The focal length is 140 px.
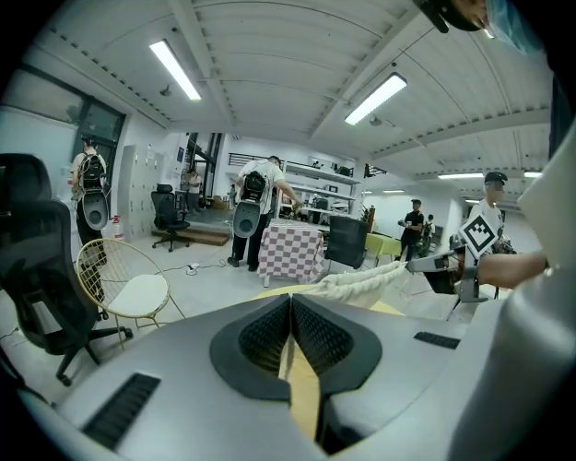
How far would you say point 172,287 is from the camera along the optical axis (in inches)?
48.38

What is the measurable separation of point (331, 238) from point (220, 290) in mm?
1514

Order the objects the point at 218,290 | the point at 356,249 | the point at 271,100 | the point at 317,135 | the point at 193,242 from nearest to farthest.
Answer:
the point at 218,290
the point at 356,249
the point at 271,100
the point at 193,242
the point at 317,135

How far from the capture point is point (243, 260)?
228.6cm

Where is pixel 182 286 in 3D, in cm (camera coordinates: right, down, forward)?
(-119.2, 64.2, 130.1)

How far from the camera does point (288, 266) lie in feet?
5.332

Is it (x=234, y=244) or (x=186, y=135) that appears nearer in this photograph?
(x=234, y=244)

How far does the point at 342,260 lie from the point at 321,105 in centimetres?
270.2

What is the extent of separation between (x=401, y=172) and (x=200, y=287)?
231.38 inches

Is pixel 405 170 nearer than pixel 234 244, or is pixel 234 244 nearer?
pixel 234 244

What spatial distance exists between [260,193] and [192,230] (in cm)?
231.0

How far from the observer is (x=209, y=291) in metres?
1.359

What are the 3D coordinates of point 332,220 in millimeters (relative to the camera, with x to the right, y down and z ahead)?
(571, -125, 1740)

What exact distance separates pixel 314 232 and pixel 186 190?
4311mm

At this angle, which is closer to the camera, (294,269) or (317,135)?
(294,269)

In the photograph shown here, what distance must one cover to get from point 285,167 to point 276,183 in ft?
3.885

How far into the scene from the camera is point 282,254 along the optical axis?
1.582 m

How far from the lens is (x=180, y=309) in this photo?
1.001 meters

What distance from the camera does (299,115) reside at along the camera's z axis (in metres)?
2.430

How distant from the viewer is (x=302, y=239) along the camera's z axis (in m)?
1.565

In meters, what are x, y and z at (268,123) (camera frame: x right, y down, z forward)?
(-0.477, -2.634, 2.864)

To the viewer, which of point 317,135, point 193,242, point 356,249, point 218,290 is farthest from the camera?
point 317,135

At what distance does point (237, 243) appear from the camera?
200.8cm
